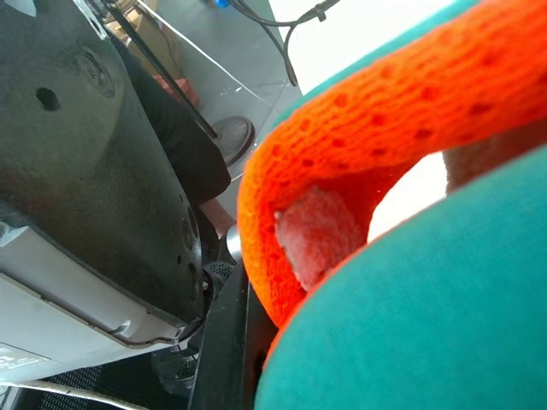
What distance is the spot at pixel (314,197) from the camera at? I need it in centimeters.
6.5
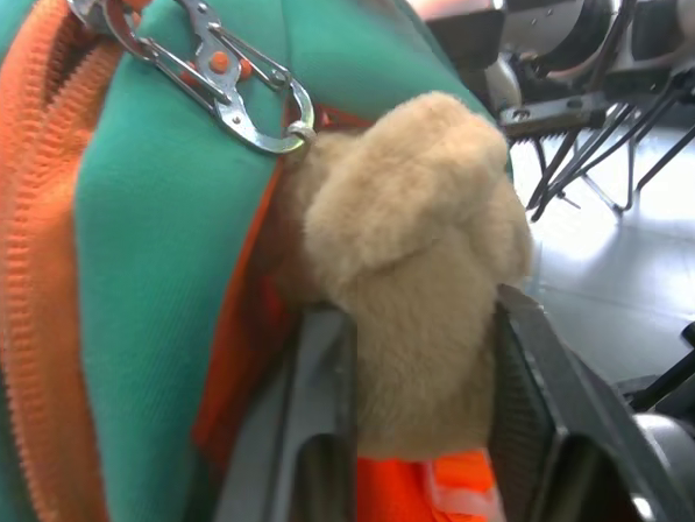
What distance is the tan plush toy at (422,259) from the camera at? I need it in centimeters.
7.8
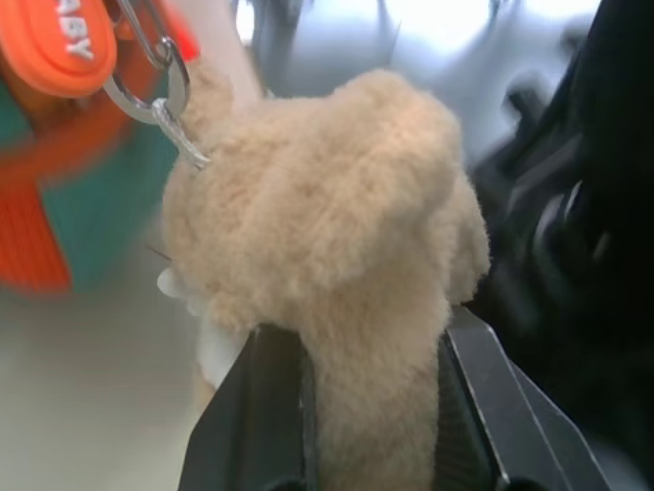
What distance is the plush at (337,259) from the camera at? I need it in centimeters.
6.8
